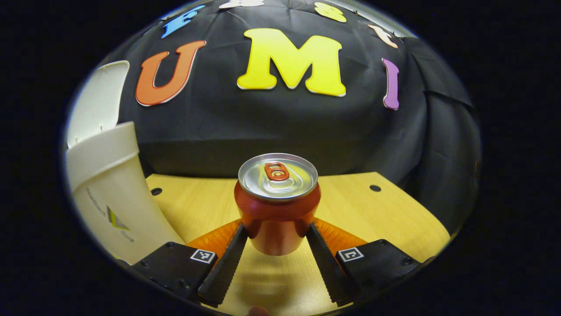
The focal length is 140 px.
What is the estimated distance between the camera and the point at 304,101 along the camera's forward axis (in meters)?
0.39

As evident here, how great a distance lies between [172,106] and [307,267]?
61.8 centimetres

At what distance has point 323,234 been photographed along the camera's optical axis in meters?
0.10

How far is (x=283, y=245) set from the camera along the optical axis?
0.11m

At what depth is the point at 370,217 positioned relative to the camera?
1.029 ft

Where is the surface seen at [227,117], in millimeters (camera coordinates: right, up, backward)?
(-157, 152, -387)

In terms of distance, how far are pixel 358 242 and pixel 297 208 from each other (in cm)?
6.4

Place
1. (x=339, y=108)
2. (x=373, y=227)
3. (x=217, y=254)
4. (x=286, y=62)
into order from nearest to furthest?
(x=217, y=254), (x=373, y=227), (x=286, y=62), (x=339, y=108)

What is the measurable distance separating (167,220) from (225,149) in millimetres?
313

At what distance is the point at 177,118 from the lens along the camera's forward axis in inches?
13.85

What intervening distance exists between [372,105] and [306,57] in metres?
0.32

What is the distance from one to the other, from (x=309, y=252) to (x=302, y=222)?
8.50 inches

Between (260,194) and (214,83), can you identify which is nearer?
(260,194)

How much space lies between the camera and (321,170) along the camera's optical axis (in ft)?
1.73

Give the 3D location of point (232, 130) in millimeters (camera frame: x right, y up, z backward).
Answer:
(-143, 110, -406)

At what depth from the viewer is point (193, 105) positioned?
352mm

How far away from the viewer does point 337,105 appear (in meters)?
0.40

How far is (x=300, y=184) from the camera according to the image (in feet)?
0.31

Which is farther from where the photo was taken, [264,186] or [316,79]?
[316,79]

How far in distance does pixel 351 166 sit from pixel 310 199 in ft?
1.75

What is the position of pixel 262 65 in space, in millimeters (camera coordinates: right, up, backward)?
(-52, 335, -333)

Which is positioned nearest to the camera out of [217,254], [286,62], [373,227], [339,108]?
[217,254]
